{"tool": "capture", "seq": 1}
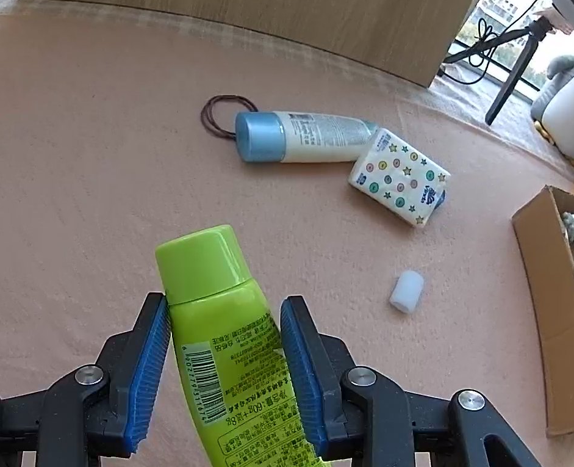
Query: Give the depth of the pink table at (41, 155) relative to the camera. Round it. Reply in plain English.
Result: The depth of the pink table at (41, 155) is 0.23 metres.
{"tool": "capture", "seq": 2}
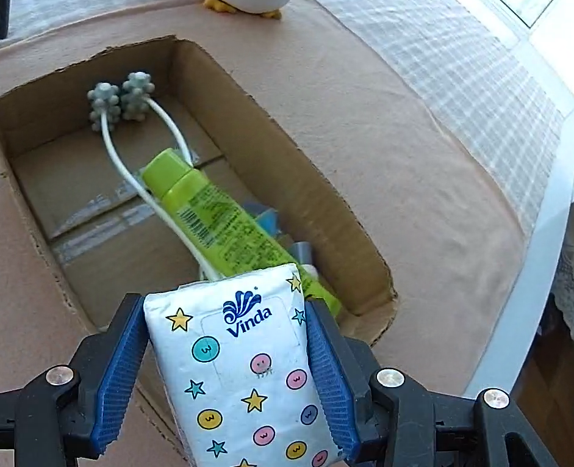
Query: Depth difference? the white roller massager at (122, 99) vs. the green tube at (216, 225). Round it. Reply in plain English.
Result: Depth-wise, the white roller massager at (122, 99) exceeds the green tube at (216, 225) by 0.03 metres.
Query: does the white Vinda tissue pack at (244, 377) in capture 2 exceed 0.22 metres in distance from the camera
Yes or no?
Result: No.
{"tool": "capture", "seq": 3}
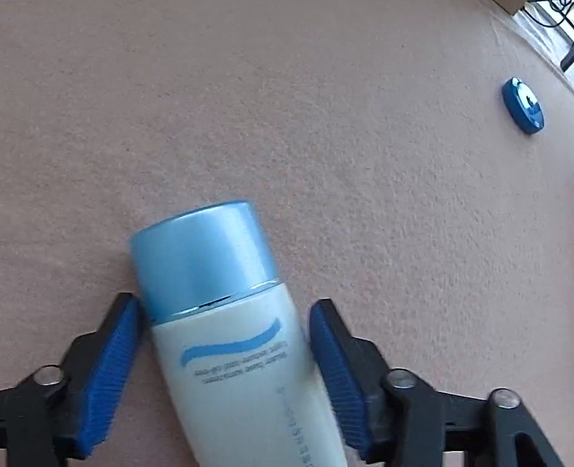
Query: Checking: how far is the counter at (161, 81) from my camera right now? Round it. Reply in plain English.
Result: Measured from the camera, the counter at (161, 81) is 0.14 metres away.
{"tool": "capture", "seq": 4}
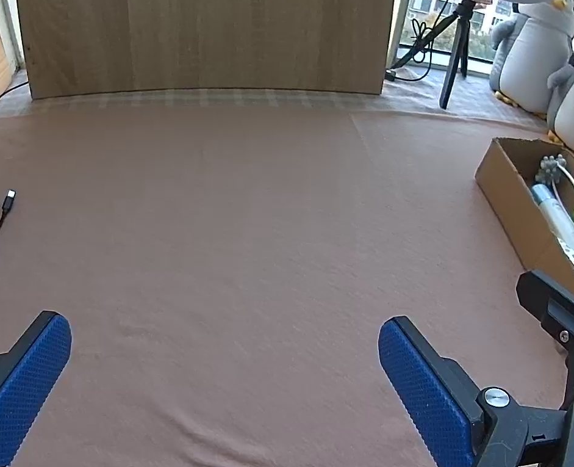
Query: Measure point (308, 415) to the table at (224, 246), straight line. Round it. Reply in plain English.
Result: As the crow flies, point (308, 415) to the table at (224, 246) is 0.16 metres.
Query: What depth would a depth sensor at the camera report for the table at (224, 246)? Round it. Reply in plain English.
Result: The depth at the table at (224, 246) is 0.33 metres.
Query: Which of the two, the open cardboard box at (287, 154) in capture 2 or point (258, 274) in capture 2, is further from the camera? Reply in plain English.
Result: Comparing the open cardboard box at (287, 154) in capture 2 with point (258, 274) in capture 2, the object at greater depth is the open cardboard box at (287, 154) in capture 2.
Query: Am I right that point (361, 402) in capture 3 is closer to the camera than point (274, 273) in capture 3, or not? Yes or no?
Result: Yes.
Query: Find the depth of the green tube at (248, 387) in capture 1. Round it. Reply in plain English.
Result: Relative to the camera, the green tube at (248, 387) in capture 1 sits at a depth of 0.11 metres.
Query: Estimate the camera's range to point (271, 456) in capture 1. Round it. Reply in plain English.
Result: Along the camera's viewing axis, point (271, 456) in capture 1 is 0.11 metres out.
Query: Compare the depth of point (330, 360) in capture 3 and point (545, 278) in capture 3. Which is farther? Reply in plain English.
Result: Of point (330, 360) in capture 3 and point (545, 278) in capture 3, the one with the larger depth is point (545, 278) in capture 3.
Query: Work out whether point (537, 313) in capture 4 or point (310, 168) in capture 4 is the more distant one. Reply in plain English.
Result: Depth comparison of point (537, 313) in capture 4 and point (310, 168) in capture 4: the farther is point (310, 168) in capture 4.
